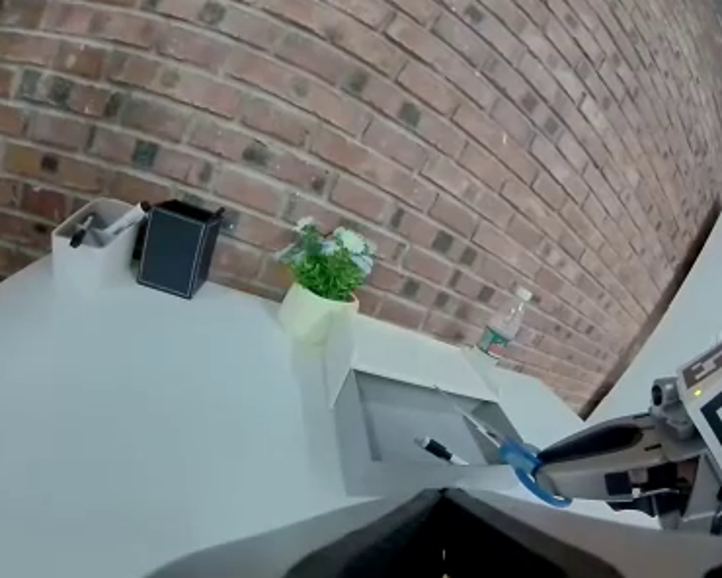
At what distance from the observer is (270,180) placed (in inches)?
19.42

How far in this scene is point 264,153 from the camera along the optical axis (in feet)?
1.561

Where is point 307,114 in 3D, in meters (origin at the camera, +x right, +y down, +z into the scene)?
(-0.095, -0.282, 0.465)

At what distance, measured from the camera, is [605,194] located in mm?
628

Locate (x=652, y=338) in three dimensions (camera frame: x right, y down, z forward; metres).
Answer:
(1.215, 0.167, 0.845)

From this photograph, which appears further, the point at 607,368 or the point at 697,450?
the point at 607,368

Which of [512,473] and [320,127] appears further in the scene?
[320,127]

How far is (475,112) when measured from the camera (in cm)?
50.5

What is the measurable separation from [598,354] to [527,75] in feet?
3.355

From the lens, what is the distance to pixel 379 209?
0.549 metres

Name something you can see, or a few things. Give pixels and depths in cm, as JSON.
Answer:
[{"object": "black pen holder", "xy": [176, 248], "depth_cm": 40.9}, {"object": "small potted plant", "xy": [322, 268], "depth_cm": 45.7}]

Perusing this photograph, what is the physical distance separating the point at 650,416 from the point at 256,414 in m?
0.374

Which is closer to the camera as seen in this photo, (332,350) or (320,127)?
(332,350)

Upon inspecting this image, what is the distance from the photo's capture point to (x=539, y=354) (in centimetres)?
81.0

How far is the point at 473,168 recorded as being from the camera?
21.65 inches

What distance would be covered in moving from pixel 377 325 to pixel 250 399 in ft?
0.687

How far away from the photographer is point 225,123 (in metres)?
0.446

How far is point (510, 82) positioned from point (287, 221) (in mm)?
502
